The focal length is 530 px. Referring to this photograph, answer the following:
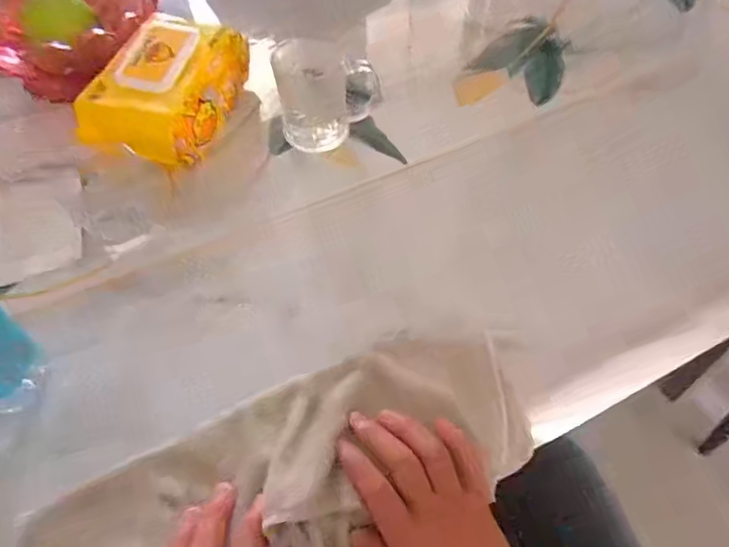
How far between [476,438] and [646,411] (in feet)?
3.216

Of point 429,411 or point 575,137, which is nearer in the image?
point 429,411

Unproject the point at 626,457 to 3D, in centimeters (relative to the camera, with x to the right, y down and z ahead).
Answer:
(59.4, 41.7, 116.9)

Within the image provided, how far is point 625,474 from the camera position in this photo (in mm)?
1161

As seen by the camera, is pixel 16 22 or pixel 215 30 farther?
pixel 16 22

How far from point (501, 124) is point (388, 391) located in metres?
0.355

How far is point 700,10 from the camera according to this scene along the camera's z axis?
720 mm

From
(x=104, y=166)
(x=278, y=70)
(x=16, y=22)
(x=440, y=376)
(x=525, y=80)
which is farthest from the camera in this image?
(x=16, y=22)

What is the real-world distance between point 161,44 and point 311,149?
182 mm

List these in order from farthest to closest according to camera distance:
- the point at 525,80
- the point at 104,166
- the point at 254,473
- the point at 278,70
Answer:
1. the point at 525,80
2. the point at 278,70
3. the point at 104,166
4. the point at 254,473

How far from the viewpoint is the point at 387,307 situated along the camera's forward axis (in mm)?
451

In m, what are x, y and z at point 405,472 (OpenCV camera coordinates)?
(0.029, 0.135, 0.357)

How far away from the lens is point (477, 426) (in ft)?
1.232

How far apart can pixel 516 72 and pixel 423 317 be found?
0.374m

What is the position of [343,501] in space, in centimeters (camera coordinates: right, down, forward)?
(-1.3, 15.1, 35.0)

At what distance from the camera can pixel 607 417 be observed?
3.887ft

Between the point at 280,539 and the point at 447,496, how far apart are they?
112 millimetres

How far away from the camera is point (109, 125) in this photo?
1.643 feet

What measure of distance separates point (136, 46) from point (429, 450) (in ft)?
1.617

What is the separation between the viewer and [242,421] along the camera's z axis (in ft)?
1.276

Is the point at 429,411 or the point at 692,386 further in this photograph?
the point at 692,386

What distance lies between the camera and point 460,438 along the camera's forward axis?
0.367 m

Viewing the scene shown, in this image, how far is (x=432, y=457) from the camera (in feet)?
1.184
